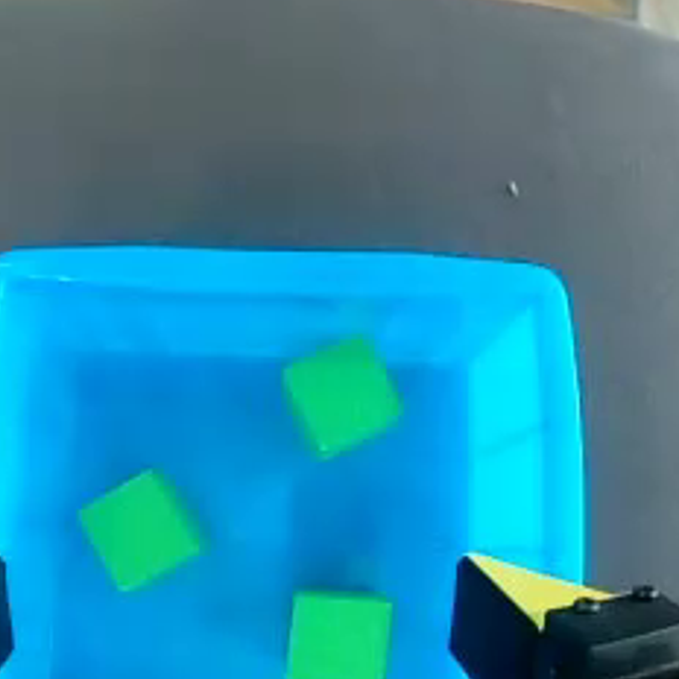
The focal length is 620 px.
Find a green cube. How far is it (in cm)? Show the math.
Pixel: (139, 528)
Edges: (117, 490), (164, 571)
Apparent size = √((164 - 117)² + (571 - 490)²) = 94 px
Physical size ≈ 3.0 cm
Depth = focal length × physical size / apparent size = 620 × 3.0 / 94 = 19.8 cm
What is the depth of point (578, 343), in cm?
22.5
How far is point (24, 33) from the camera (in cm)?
29.6
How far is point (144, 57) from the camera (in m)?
0.281
